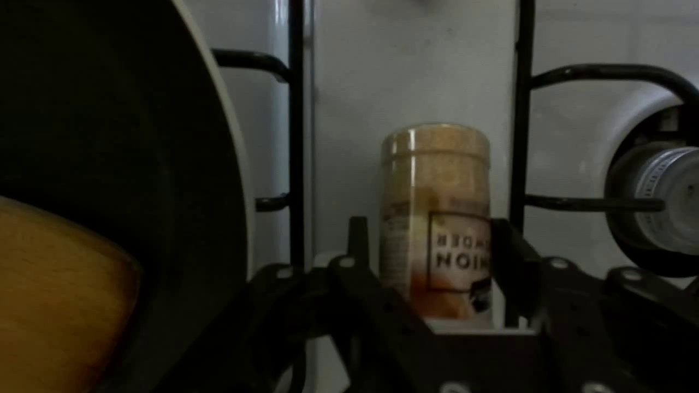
Guess the length of the tan container @ <435, 154>.
[A] 1.2 cm
[B] 3.8 cm
[C] 6.9 cm
[D] 2.1 cm
C
Planning a pinch grasp on the tan container @ <435, 154>: how wide is it?
[A] 6.1 cm
[B] 3.9 cm
[C] 9.4 cm
[D] 2.5 cm
B
What's the depth to the dark frying pan?
[A] 15.7 cm
[B] 24.8 cm
A
